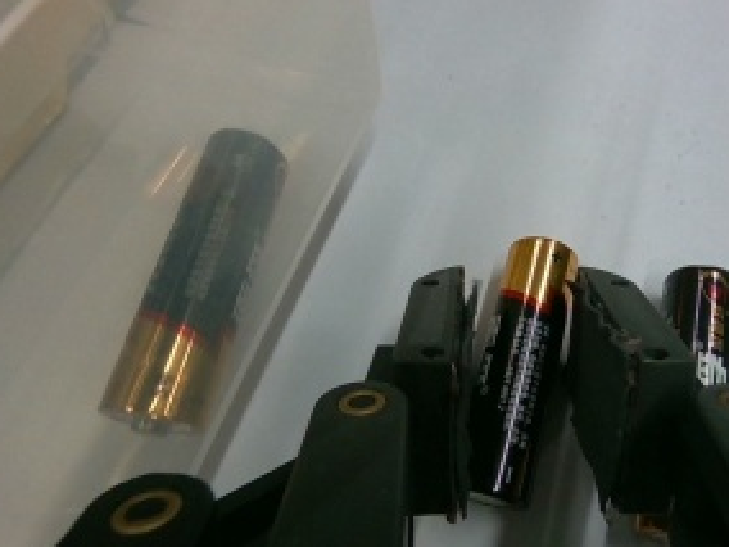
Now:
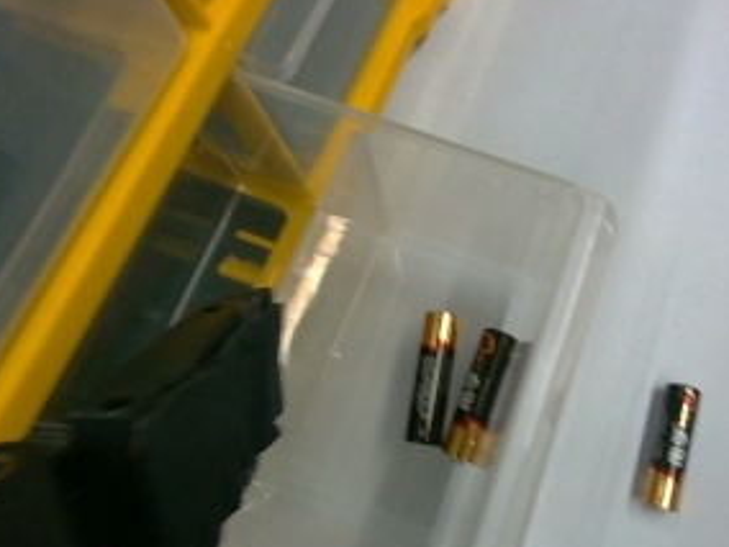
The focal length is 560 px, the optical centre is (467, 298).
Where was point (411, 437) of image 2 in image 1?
moved
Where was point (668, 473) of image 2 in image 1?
hidden
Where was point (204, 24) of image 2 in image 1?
out of view
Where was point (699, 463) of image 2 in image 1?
out of view
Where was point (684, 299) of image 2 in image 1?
[676, 147]
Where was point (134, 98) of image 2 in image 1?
out of view
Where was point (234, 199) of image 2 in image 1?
out of view
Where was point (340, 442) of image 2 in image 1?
out of view
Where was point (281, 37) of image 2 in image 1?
out of view
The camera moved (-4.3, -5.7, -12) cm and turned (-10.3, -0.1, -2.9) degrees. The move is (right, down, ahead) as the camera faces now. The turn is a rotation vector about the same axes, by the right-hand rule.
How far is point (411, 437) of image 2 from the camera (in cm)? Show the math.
Same point in image 1: it moved, so can't triangulate
Depth by eye ≈ 20.0 cm
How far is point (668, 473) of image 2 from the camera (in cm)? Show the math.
Same point in image 1: hidden, so can't triangulate
Depth by eye ≈ 21.4 cm
